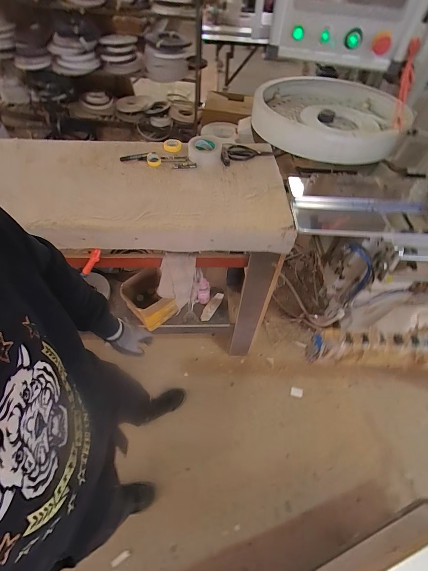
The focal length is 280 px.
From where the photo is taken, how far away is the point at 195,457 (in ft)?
4.332

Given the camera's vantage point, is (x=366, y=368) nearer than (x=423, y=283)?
No

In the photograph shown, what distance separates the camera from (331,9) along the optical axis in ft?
2.010

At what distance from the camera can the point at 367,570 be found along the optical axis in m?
0.835

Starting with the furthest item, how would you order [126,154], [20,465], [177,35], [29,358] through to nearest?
[177,35] > [126,154] > [29,358] > [20,465]

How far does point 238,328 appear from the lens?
1323 millimetres

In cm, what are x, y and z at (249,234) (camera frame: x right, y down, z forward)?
(10.8, -15.6, 84.6)

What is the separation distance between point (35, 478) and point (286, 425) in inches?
54.40

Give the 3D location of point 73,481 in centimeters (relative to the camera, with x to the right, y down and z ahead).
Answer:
(-16.1, 22.4, 31.9)

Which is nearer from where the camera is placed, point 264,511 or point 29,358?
point 29,358

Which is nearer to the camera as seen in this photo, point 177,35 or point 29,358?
point 29,358

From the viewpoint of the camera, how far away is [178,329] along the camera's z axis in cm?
134.5

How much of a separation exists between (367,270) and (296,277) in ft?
3.212

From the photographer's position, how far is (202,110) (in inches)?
95.32

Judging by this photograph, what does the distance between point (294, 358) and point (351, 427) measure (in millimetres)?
424

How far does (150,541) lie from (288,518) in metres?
0.578

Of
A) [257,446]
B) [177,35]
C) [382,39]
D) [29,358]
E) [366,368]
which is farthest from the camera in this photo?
[177,35]

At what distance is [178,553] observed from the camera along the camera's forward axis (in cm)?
111.4

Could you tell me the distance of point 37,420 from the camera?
27.5cm

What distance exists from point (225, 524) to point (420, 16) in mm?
1864

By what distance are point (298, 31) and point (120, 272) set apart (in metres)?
1.174

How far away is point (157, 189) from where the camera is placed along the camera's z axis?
0.929 metres

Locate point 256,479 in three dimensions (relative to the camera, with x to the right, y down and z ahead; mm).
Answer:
(193, 883, 1266)
